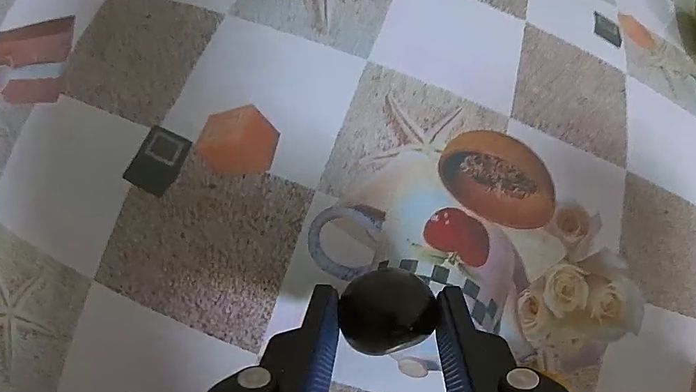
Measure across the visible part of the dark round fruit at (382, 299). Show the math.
Physical size ~ 2.3 cm
Endpoints: (373, 271), (400, 349)
Apparent size = sqrt((400 - 373)**2 + (349 - 271)**2) = 83 px
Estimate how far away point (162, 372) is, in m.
0.121
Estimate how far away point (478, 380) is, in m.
0.074
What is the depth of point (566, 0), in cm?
22.2
